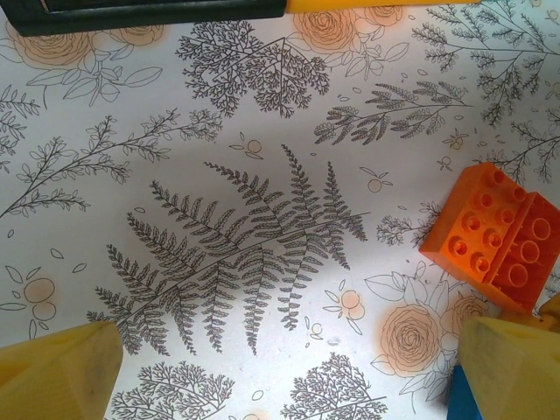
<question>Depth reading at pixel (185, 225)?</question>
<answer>17.6 cm</answer>
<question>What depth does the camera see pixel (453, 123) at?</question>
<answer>21.5 cm</answer>
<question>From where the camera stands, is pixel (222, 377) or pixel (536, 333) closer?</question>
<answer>pixel (536, 333)</answer>
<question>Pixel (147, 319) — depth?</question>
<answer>16.7 cm</answer>
